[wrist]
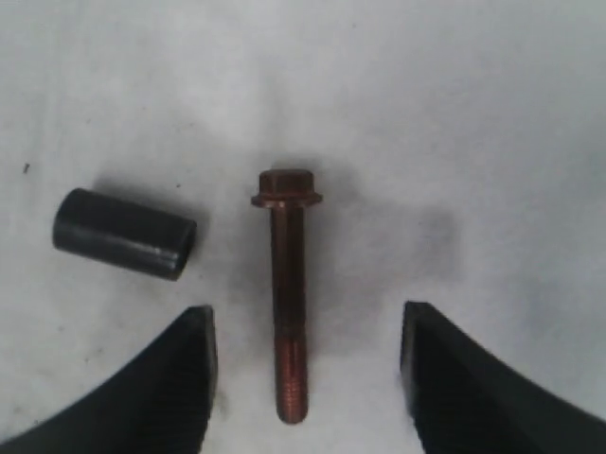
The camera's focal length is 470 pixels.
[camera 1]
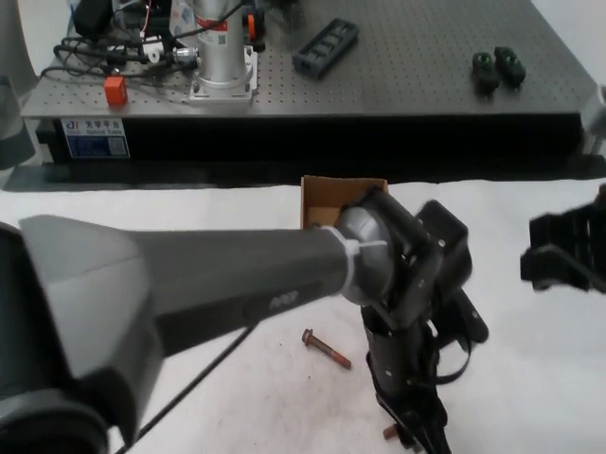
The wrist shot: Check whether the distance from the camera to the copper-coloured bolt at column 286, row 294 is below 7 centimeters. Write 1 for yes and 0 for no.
0
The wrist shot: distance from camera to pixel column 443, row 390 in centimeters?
8.9 centimeters.
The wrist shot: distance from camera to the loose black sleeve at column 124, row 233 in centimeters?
12.6 centimeters.
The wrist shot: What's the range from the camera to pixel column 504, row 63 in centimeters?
14.1 centimeters.
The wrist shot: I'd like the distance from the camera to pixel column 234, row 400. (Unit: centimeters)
14.2 centimeters.
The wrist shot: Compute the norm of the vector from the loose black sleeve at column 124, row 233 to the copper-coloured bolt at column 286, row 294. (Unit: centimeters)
4.7 centimeters.
